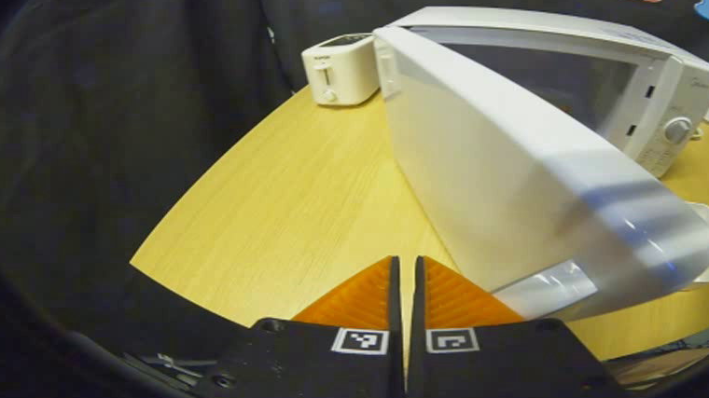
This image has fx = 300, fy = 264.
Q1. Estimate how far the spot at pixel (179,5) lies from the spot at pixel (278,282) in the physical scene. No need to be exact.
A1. 63 centimetres

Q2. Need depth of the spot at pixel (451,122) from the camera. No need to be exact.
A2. 17 centimetres

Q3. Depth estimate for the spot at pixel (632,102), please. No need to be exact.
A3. 22 centimetres

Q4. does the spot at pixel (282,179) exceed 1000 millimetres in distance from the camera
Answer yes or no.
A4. no

